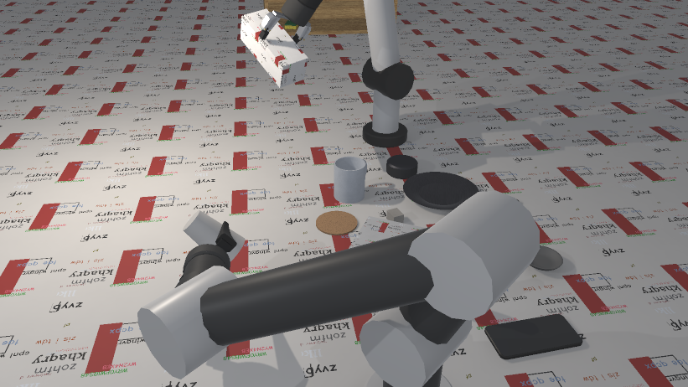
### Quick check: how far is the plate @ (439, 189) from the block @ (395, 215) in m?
Approx. 0.203 meters

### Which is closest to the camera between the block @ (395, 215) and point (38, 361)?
Point (38, 361)

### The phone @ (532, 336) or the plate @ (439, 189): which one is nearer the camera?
The phone

